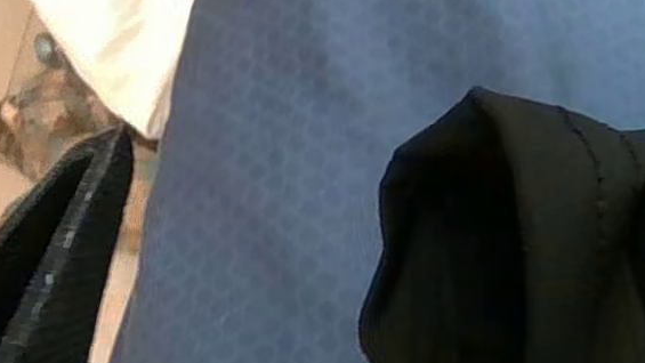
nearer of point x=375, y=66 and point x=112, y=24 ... point x=375, y=66
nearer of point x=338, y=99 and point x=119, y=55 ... point x=338, y=99
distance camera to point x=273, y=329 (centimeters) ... 22.8
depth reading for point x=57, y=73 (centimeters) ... 90.8
